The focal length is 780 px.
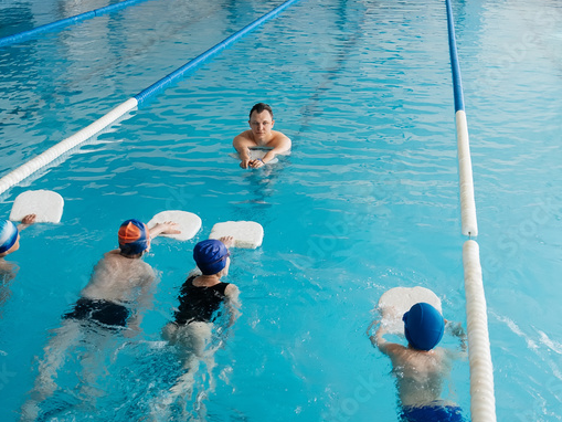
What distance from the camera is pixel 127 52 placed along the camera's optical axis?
9499 mm

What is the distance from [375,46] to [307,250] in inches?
246

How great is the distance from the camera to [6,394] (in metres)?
3.07

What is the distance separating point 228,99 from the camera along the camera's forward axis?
24.5 feet

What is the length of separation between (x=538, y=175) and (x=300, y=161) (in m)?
1.68

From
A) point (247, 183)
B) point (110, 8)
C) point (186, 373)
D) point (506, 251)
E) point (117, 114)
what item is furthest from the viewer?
point (110, 8)

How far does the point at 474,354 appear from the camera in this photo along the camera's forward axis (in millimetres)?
2795

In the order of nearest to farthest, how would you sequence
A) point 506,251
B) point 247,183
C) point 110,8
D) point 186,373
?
point 186,373 < point 506,251 < point 247,183 < point 110,8

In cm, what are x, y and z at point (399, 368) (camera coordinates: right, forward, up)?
(47, 314, -63)

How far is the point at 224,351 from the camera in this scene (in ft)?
11.2

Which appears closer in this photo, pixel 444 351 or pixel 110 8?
pixel 444 351

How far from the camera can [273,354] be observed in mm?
3448

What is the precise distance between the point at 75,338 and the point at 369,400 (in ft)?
4.19

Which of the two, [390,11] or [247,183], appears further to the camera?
[390,11]

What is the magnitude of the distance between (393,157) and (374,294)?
219cm

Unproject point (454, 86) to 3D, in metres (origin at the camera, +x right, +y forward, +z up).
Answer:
(1.57, 7.29, 1.12)

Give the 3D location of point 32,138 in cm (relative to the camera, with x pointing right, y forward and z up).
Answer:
(-198, 616, 58)

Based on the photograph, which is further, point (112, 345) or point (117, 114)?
point (117, 114)

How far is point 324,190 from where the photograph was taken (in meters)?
5.33

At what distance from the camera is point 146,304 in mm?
3624

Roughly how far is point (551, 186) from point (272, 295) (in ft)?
8.15

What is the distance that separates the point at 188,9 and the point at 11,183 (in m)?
8.93

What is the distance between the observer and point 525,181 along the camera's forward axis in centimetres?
551
